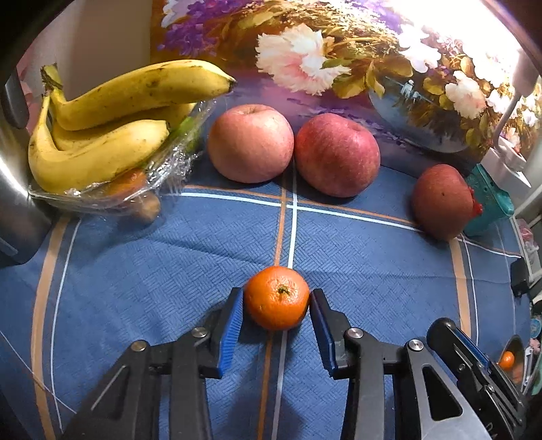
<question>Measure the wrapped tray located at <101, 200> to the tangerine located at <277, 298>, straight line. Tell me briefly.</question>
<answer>Looks like 11.4 centimeters.</answer>
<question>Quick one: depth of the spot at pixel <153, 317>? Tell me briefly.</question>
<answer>Roughly 11.8 centimeters from the viewpoint.</answer>
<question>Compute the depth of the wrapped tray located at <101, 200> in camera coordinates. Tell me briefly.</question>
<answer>Close to 8.6 centimeters.</answer>
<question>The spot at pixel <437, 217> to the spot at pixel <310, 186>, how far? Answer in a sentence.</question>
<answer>That's roughly 13.1 centimeters.</answer>
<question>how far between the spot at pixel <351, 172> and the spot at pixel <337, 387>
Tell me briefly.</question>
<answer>Estimated: 16.1 centimeters.</answer>
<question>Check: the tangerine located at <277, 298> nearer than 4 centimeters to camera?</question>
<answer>No.</answer>
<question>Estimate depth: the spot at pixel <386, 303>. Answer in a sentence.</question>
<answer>It's about 14.4 centimeters away.</answer>
